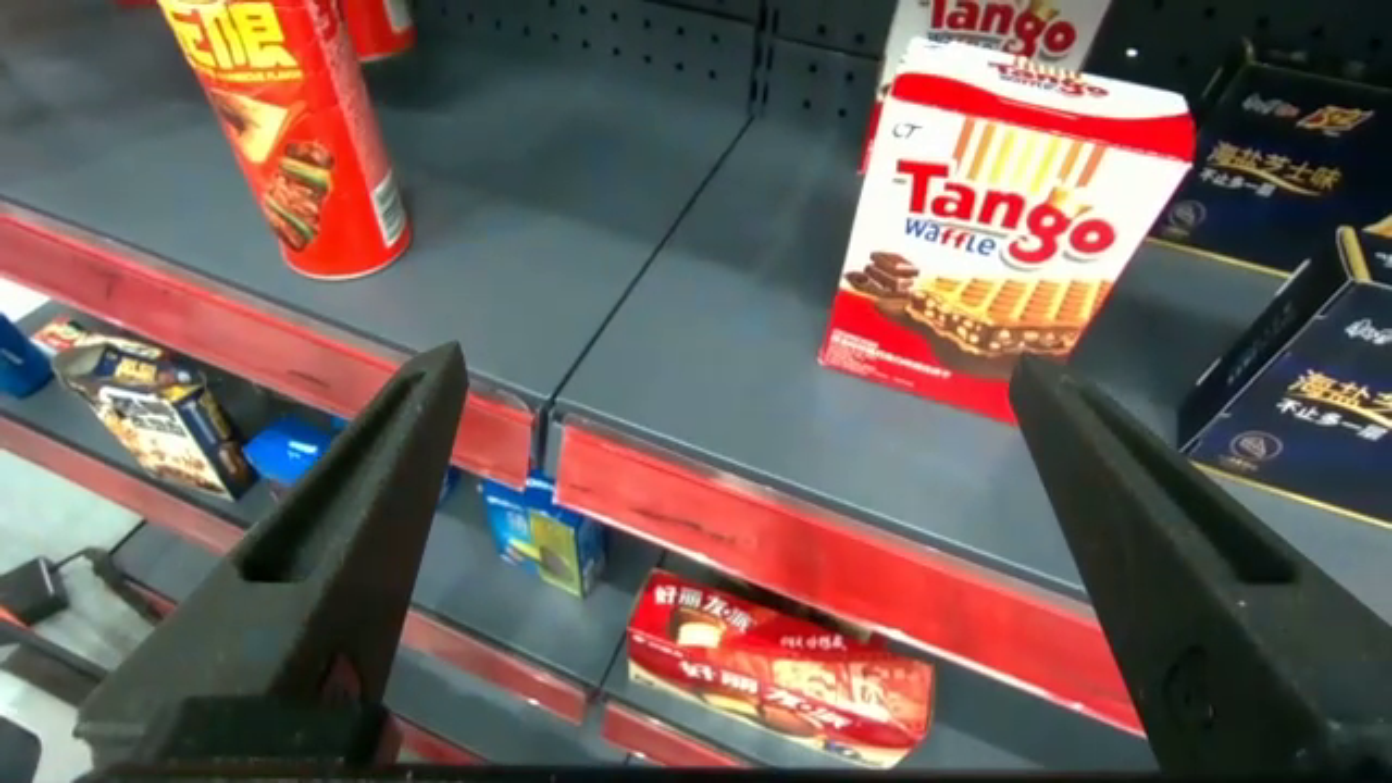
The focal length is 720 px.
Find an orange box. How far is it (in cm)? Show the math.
Location: (814, 684)
Opposite edges: (632, 622), (929, 721)
Span in pixels = √((929 - 632)² + (721 - 622)²) = 313 px
Real span ≈ 24.0 cm
Distance from the camera = focal length · real span / span in pixels = 720 · 24.0 / 313 = 55.2 cm
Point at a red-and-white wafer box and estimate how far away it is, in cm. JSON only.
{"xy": [1032, 153], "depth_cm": 24.0}
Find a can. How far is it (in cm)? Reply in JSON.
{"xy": [268, 46], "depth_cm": 28.3}
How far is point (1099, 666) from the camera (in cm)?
27.8
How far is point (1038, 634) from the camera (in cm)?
28.1
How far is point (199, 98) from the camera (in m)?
0.475
